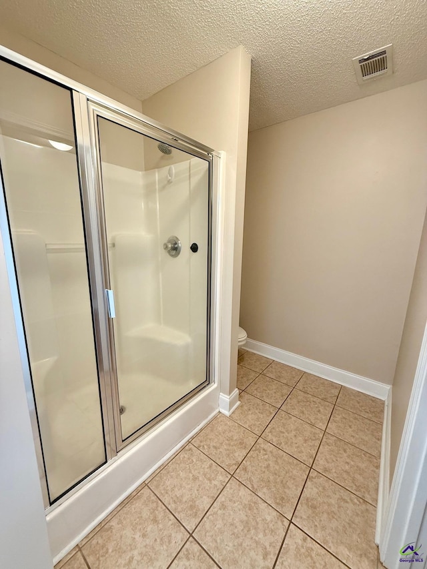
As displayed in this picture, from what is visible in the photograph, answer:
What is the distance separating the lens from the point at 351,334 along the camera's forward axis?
1.87 metres

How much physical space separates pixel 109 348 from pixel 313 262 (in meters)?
1.72

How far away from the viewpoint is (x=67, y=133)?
100cm

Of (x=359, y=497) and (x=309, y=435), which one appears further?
(x=309, y=435)

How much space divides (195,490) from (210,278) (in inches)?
45.0

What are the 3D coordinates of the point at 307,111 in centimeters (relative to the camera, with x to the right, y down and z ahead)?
(75, -138, 179)

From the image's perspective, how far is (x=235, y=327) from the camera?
1.59m

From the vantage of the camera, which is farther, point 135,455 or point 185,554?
point 135,455

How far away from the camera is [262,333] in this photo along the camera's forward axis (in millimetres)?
2404

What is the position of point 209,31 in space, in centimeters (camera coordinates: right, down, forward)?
(-2, -130, 115)

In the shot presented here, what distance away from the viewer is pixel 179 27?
1132mm

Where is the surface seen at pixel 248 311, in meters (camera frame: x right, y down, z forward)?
(0.38, 0.30, 2.47)

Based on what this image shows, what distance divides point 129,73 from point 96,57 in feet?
0.66

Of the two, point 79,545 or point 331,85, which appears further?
point 331,85

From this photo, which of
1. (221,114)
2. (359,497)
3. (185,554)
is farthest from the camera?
(221,114)

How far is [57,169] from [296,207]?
5.85ft

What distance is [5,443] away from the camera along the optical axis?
1.95ft

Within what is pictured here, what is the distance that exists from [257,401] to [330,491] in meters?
0.68

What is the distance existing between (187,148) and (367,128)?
134 centimetres

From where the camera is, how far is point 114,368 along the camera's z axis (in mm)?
1090

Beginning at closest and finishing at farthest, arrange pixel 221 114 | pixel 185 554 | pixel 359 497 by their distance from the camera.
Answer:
1. pixel 185 554
2. pixel 359 497
3. pixel 221 114

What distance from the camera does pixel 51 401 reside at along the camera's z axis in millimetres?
1043

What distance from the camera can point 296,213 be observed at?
6.58 feet
